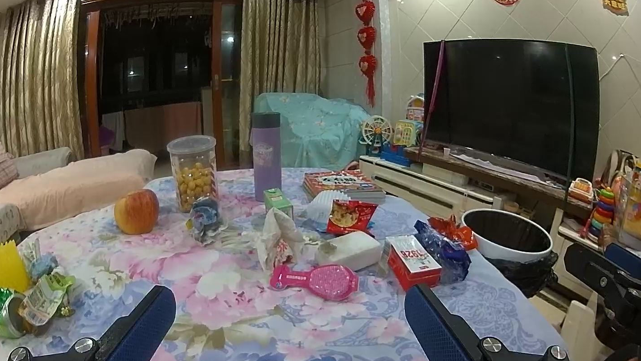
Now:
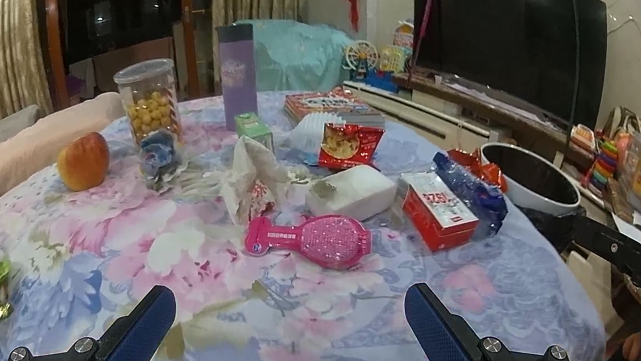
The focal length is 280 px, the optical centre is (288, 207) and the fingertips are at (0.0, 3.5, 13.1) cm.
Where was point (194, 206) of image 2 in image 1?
[233, 256]
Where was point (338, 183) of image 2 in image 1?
[338, 243]
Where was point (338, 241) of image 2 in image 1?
[335, 282]
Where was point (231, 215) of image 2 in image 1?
[261, 262]
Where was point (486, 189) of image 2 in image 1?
[451, 245]
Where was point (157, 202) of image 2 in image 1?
[203, 250]
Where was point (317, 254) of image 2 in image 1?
[319, 290]
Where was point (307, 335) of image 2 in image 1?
[310, 338]
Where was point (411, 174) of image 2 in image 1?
[394, 237]
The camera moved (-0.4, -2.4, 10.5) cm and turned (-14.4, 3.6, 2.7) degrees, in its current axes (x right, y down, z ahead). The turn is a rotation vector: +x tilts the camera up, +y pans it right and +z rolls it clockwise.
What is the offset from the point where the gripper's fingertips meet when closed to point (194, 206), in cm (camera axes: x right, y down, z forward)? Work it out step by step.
In image 1: (233, 256)
Lens distortion: too large to triangulate
Estimated depth ≈ 28.4 cm
Right of the camera ≈ -9.9 cm
Down from the camera ≈ -0.1 cm
Offset = (right, down, depth) − fingertips = (-9.9, -0.1, 28.4) − (0.0, 3.5, 13.1) = (-9.9, -3.6, 15.3) cm
Is that point where the fingertips would close? no
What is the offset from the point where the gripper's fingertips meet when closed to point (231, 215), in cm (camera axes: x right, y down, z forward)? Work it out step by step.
In image 1: (261, 262)
Lens distortion: small
Without the rotation = (261, 262) rotated by (14.4, -3.6, -2.7) degrees = (245, 193)
Disparity in y = 193 − 215 = -22 px
Pixels from centre = 193 − 207 = -14 px
Depth = (focal length × move down − pixels from centre × move ahead) / disparity = (280 × (-2.4) − (-14) × 10.5) / (-22) = (-672 − (-147)) / (-22) = -525 / (-22) = 23.9 cm
Right of the camera = (x − centre x) × depth / focal length = (231 − 288) × 23.9 / 280 = -4.9 cm
Down from the camera = (y − centre y) × depth / focal length = (215 − 207) × 23.9 / 280 = 0.7 cm
Offset = (right, down, depth) − fingertips = (-4.9, 0.7, 23.9) − (0.0, 3.5, 13.1) = (-4.9, -2.8, 10.8) cm
Is that point where the fingertips would close? no
